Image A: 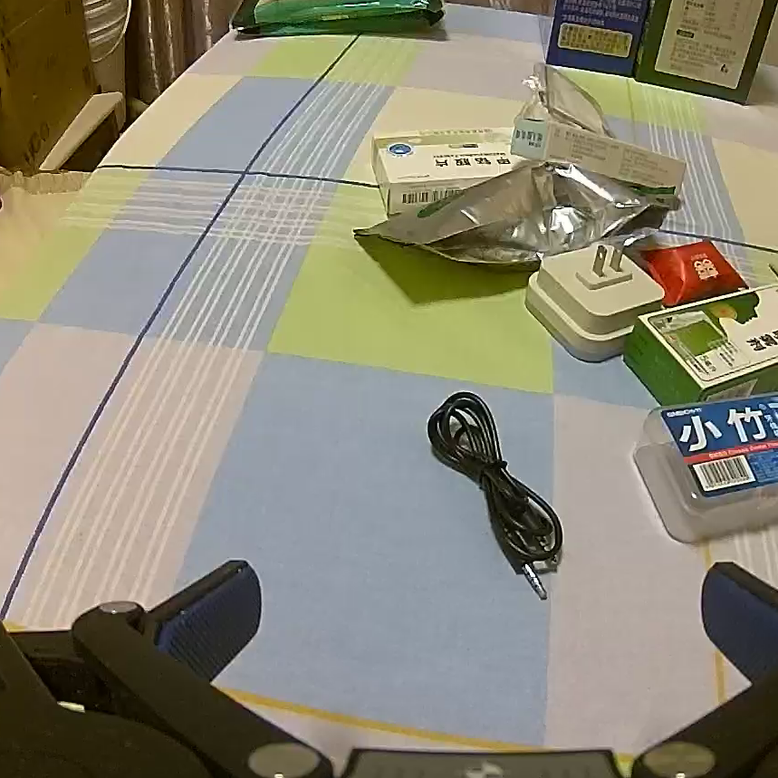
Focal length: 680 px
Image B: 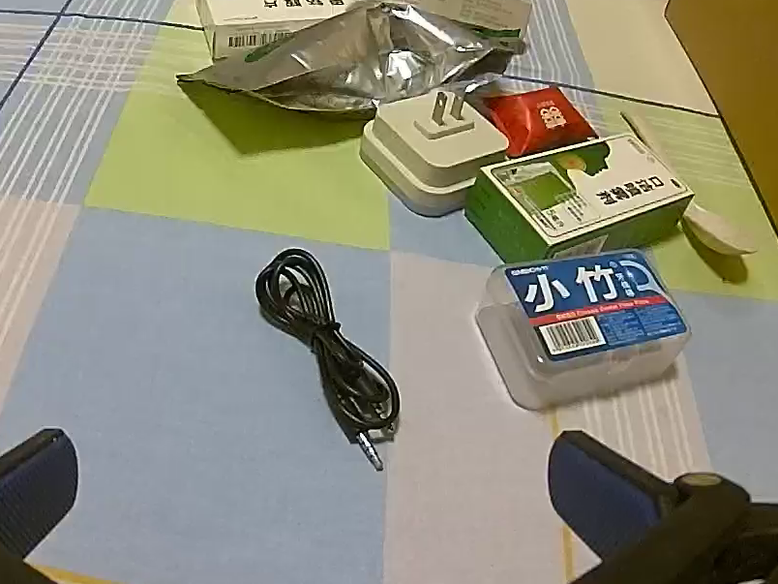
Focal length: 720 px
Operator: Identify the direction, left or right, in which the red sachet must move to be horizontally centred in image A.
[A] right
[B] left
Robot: B
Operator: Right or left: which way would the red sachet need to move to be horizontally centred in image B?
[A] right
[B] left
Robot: B
